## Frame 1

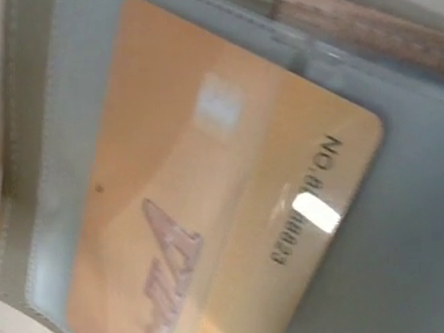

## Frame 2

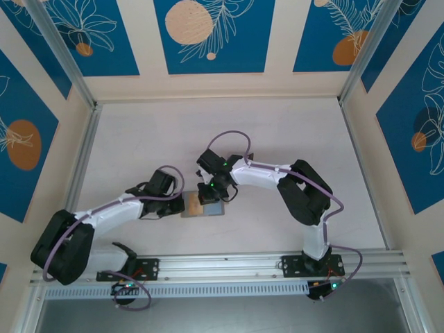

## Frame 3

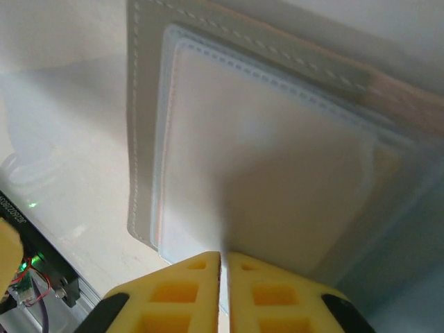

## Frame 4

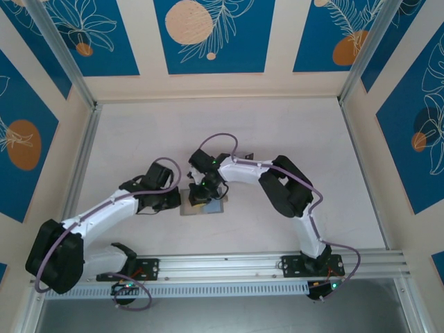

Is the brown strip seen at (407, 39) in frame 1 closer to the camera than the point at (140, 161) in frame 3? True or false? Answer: True.
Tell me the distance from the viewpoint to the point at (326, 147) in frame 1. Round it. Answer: 9 cm.
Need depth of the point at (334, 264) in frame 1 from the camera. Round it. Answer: 10 cm.
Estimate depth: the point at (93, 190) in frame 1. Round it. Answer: 13 cm.
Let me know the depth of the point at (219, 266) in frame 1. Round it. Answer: 11 cm.
